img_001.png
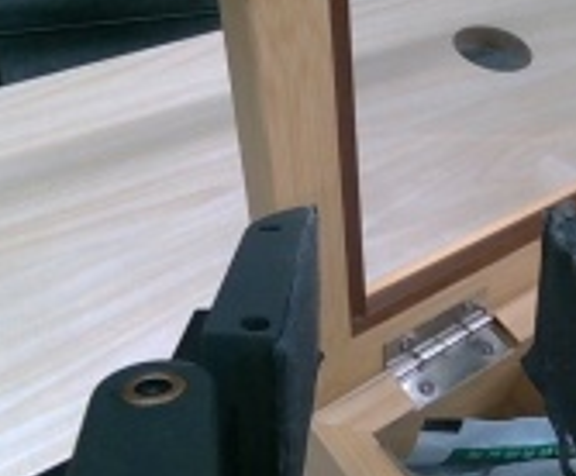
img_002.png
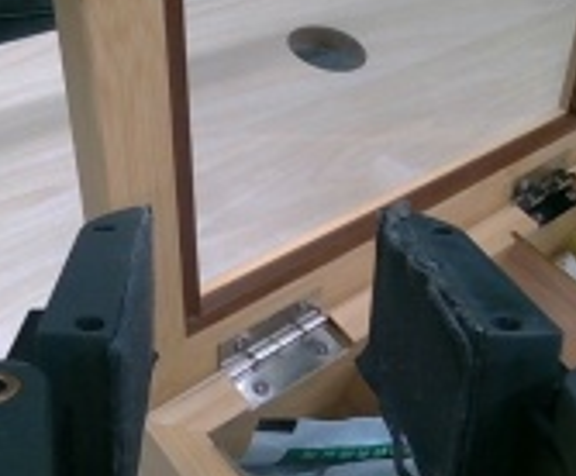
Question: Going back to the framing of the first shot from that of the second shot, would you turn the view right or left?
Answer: left

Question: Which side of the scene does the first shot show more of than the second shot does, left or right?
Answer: left

